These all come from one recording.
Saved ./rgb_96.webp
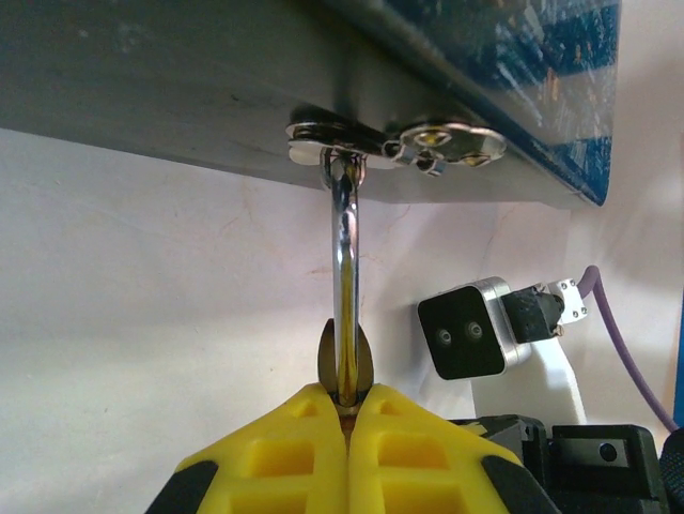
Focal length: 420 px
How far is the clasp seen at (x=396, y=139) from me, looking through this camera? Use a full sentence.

By my estimate, the clasp seen at (x=396, y=139) is 2.5 inches from the camera.

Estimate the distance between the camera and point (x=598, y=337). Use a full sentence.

The depth at point (x=598, y=337) is 22.5 inches.

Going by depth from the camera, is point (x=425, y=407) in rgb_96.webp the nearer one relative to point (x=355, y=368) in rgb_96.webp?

No

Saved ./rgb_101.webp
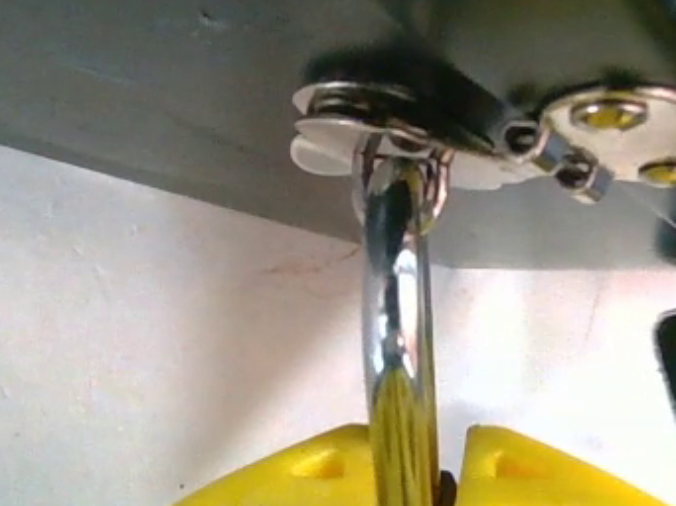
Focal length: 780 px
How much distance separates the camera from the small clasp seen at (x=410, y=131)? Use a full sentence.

The camera is separated from the small clasp seen at (x=410, y=131) by 2.8 inches.

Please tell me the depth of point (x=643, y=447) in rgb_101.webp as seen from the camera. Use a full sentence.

The z-distance from the camera to point (x=643, y=447) in rgb_101.webp is 12.7 inches.

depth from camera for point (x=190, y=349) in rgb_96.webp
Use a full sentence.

The camera is separated from point (x=190, y=349) in rgb_96.webp by 4.6 inches.

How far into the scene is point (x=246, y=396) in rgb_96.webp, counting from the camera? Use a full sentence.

From where the picture was taken, point (x=246, y=396) in rgb_96.webp is about 5.3 inches away.

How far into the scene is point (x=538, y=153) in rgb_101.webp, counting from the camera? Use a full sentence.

Point (x=538, y=153) in rgb_101.webp lies at roughly 2.9 inches from the camera.

